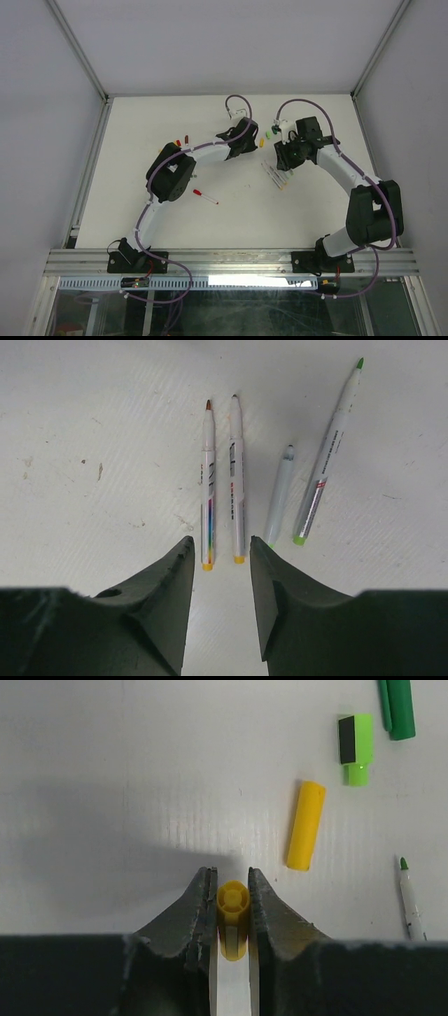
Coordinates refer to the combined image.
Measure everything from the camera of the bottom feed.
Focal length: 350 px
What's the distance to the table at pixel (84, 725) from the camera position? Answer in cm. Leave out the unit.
13
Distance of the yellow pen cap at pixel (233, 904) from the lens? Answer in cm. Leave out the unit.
11
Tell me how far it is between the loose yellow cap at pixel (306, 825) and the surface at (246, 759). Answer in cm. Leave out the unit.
4
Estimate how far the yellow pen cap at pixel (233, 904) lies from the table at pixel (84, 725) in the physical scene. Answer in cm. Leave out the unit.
9
